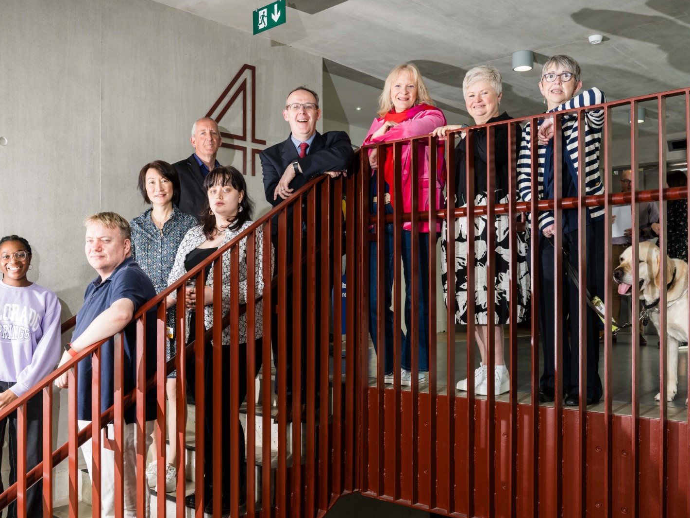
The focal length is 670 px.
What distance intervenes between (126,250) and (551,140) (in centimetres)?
177

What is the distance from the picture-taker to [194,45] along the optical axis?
196 inches

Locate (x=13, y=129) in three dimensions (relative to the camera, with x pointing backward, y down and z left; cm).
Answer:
(-400, -78, 200)

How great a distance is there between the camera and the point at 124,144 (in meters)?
4.54

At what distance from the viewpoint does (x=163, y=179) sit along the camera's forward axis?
143 inches

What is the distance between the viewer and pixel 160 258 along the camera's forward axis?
3556 mm

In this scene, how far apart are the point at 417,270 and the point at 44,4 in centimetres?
299

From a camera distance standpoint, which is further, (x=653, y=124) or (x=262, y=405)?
(x=653, y=124)

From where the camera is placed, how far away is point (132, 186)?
459 cm

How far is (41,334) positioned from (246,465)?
5.29 feet

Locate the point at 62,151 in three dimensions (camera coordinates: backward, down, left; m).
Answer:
(-4.22, -0.68, 1.79)

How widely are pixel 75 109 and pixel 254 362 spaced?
8.34ft

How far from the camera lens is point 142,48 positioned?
4.65 metres

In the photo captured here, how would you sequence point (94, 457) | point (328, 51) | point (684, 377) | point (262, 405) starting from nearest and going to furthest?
1. point (94, 457)
2. point (262, 405)
3. point (684, 377)
4. point (328, 51)

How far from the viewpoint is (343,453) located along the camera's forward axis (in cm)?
307

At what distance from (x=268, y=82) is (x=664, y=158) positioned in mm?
3824

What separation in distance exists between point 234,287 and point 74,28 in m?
2.68

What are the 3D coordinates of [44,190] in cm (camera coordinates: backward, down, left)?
(-413, -43, 187)

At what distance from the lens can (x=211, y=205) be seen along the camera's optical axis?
9.42ft

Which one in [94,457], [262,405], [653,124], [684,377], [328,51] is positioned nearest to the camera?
[94,457]

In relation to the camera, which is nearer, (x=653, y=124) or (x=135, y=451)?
(x=135, y=451)

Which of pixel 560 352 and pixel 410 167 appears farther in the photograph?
pixel 410 167

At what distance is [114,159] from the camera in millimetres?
4474
